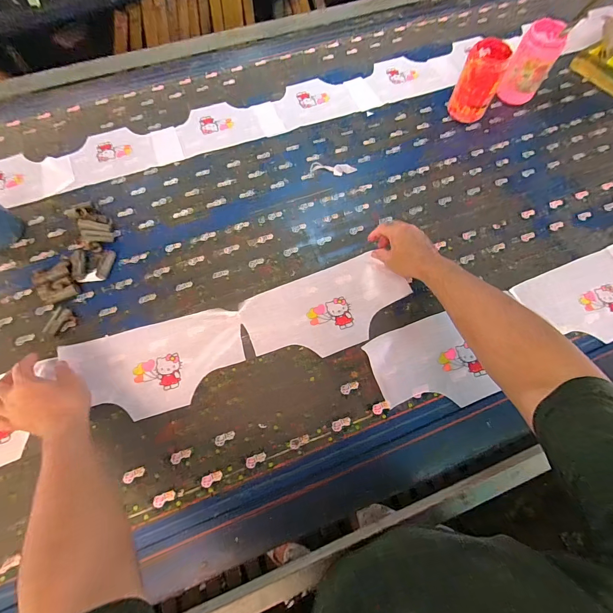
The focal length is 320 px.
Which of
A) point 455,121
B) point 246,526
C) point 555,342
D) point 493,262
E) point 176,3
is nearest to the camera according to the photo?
point 555,342

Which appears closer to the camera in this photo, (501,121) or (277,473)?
(277,473)

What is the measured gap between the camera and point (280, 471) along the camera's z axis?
52.2cm

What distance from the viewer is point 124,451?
1.731 ft

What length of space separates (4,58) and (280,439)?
204.5 cm

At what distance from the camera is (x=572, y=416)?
12.38 inches

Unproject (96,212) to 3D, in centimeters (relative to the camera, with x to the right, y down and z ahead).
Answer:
(-45.4, -20.3, 69.0)

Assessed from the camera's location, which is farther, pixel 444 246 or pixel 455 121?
pixel 455 121

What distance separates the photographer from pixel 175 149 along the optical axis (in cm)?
80.4

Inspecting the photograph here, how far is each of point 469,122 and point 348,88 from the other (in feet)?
1.104

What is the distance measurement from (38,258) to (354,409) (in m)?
0.723

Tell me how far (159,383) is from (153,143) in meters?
0.616

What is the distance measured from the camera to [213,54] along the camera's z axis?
3.198ft

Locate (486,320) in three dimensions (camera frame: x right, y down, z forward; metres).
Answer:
(0.241, 0.019, 0.427)

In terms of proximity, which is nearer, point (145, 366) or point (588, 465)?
point (588, 465)

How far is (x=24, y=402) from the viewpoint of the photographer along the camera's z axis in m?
0.459

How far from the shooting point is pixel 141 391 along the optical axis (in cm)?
56.5

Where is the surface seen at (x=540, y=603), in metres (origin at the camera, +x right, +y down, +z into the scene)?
(0.177, 0.225, 0.242)

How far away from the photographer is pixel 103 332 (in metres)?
0.606

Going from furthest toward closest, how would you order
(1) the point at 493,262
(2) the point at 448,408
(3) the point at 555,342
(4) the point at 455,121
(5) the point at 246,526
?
(4) the point at 455,121, (1) the point at 493,262, (2) the point at 448,408, (5) the point at 246,526, (3) the point at 555,342

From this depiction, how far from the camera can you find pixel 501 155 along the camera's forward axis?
2.603 ft

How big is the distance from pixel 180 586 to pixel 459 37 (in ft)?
4.948

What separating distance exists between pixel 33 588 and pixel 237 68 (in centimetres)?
116.5
